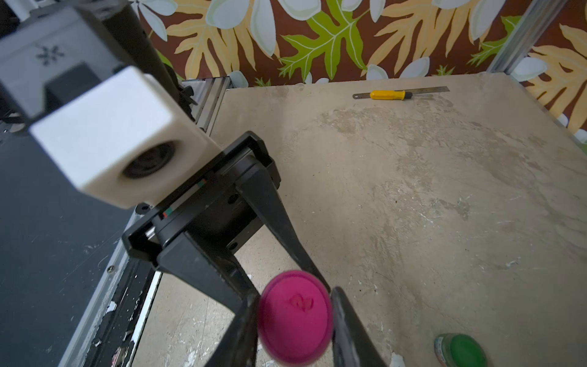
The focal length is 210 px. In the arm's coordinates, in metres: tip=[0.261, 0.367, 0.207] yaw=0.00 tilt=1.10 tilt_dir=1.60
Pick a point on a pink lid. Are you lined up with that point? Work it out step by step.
Pink lid: pixel (295, 318)
Going straight down, the gripper lands at: (293, 300)
Gap right in the image ≈ 0.001 m
Gap up in the image ≈ -0.007 m
Image right, in the arm's axes = (cos(yaw), sin(yaw)) = (cos(0.00), sin(0.00)) = (1.000, 0.000)
Image up, in the arm's axes = (-sin(yaw), cos(yaw)) = (0.000, 1.000)
Move = gap right · image right + gap up · image up = 0.001 · (1.000, 0.000) + (-0.007) · (0.000, 1.000) = (0.001, -0.007) m
Goal = tip + move = (0.261, 0.367) + (0.001, -0.007) = (0.262, 0.360) m
Distance to move = √(0.001² + (-0.007)²) = 0.007 m
Lined up (within 0.02 m)? 0.007 < 0.02, so yes
